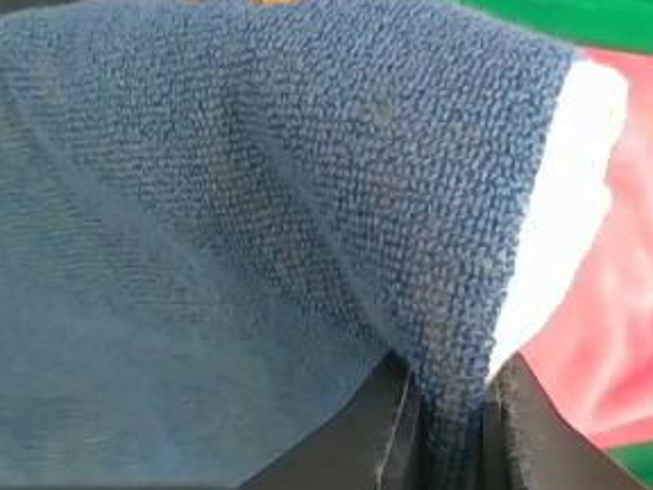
Operator: Tell me whether point x=400, y=461 is closer to the camera than point x=341, y=307.
[1] No [2] Yes
Robot: [2] Yes
Operator: Tell me whether point x=293, y=275 is closer to the camera than point x=529, y=475.
[1] Yes [2] No
Robot: [2] No
Operator: Tell me whether point x=69, y=205 is closer to the camera than point x=513, y=488.
[1] Yes [2] No
Robot: [2] No
